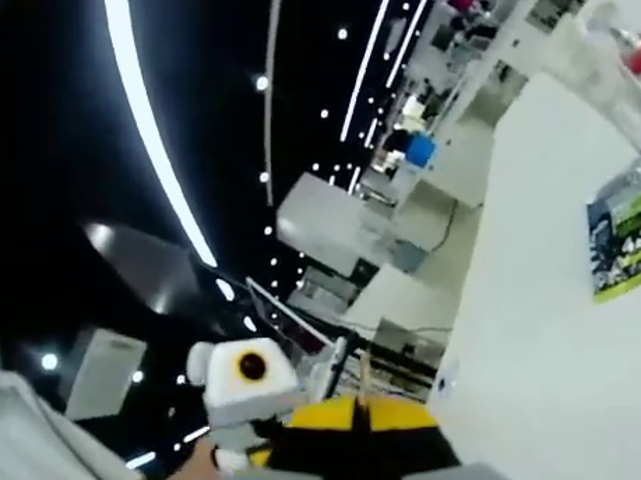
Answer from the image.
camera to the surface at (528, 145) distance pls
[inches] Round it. 21 inches
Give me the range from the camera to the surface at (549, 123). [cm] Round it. 45 centimeters
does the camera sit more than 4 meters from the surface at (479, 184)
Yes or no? No
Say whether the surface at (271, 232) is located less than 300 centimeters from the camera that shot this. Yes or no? No
